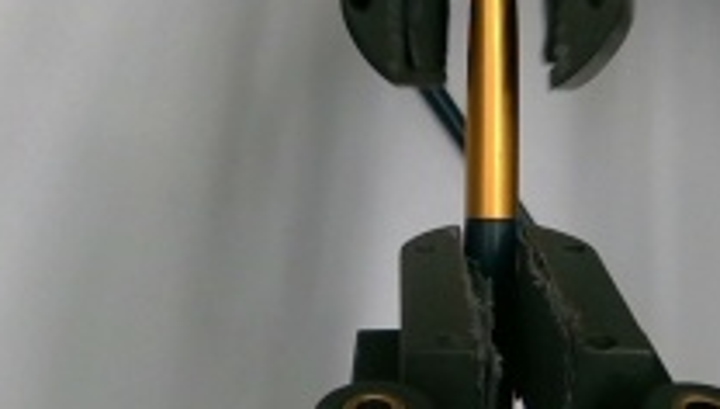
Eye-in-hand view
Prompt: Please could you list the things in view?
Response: Two pairs of dark jaws, a slim gold and dark rod, a thin dark diagonal strip behind it, and a pale grey backdrop.

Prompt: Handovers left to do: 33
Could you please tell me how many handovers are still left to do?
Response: 33 handovers

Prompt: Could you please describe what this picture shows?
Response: Dark gripper jaws at the bottom hold a slim gold and dark rod upright in front of a pale grey backdrop, with another pair of dark jaws on either side of the rod at the top.

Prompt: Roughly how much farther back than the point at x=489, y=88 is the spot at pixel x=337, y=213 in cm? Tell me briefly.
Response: 13.3 centimeters, approximately.

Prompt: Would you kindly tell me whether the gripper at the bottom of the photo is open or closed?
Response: It is closed around a slim object.

